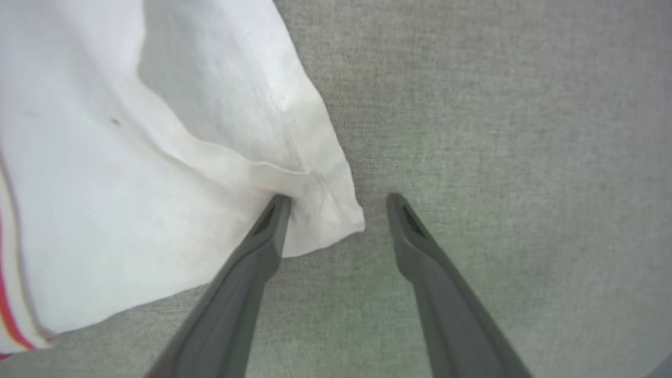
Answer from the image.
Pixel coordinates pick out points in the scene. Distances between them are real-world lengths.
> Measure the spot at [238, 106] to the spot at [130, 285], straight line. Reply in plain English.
It's about 8.3 cm.
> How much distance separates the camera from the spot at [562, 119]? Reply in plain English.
About 10.5 cm.
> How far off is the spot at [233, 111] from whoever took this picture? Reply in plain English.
That's 8.9 cm.
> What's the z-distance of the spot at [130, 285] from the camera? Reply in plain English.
Somewhere near 9.8 cm.
